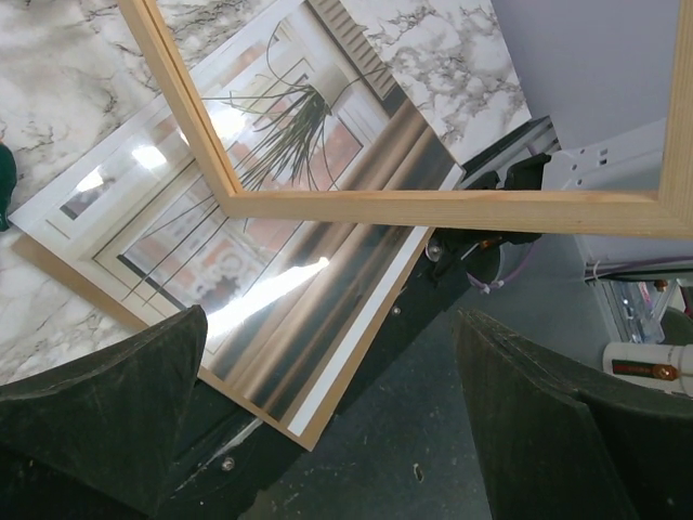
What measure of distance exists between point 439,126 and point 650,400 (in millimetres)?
554

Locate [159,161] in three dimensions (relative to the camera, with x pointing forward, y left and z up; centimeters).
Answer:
(35.1, 15.8, 8.6)

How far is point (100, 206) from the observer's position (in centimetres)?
32.3

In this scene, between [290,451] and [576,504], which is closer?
[576,504]

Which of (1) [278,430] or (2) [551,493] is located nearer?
(2) [551,493]

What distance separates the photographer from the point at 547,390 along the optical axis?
79 mm

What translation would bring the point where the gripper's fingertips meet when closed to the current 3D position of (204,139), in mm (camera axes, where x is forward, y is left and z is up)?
(177, 106, 116)

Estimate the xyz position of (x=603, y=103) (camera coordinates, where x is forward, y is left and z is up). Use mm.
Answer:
(672, -407, 259)

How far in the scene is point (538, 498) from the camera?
84 millimetres

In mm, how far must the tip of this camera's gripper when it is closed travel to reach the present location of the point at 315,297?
284

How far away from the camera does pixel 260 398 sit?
0.390 m

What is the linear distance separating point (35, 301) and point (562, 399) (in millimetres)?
345

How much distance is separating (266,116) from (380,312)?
0.239 meters

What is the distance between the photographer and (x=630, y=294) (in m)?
0.879

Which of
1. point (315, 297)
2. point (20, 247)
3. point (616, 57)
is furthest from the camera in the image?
point (616, 57)

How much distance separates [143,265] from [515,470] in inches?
12.62

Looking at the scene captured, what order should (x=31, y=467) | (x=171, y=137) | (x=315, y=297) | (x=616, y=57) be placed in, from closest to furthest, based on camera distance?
(x=31, y=467), (x=171, y=137), (x=315, y=297), (x=616, y=57)

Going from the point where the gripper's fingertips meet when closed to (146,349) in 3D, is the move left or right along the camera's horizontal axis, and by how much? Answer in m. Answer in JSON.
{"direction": "left", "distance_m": 0.043}

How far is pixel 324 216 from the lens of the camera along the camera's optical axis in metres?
0.294

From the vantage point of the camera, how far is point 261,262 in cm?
40.0

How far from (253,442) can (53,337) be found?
187mm

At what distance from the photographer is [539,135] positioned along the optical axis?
723 mm

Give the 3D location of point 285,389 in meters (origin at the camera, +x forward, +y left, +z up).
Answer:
(0.405, 0.061, -0.119)

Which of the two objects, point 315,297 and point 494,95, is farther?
point 494,95

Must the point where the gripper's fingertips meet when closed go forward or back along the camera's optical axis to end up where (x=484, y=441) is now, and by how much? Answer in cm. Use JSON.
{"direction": "back", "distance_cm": 3.3}

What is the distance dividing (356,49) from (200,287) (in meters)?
0.326

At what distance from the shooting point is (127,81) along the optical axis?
345 mm
